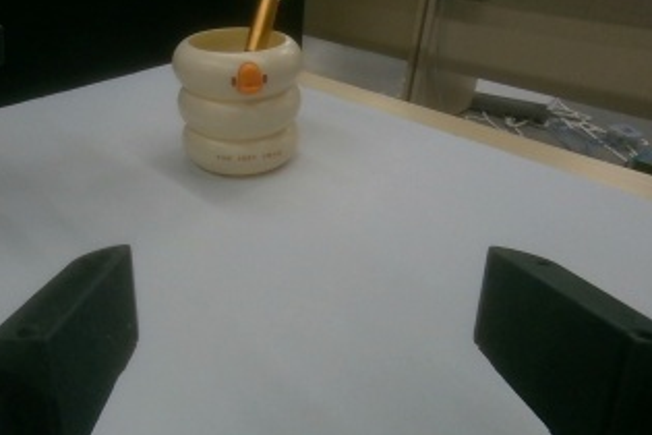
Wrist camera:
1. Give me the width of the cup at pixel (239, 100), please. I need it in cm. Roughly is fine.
10 cm
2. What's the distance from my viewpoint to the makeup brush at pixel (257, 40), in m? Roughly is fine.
0.36 m
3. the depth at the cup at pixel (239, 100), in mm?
335 mm
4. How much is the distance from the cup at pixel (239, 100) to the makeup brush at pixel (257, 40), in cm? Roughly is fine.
7 cm
